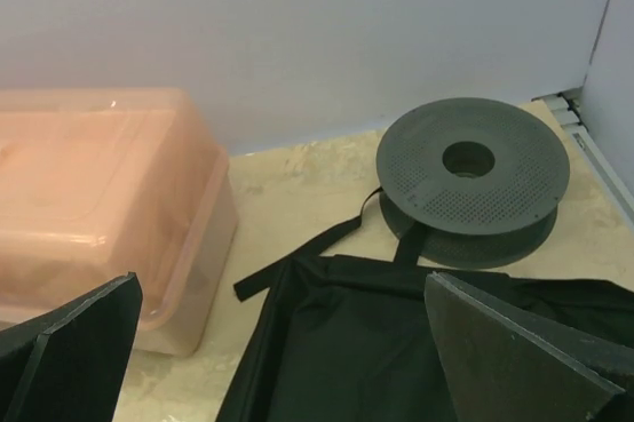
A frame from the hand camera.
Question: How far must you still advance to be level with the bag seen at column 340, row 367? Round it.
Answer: 4 inches

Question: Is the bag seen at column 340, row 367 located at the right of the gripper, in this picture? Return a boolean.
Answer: True

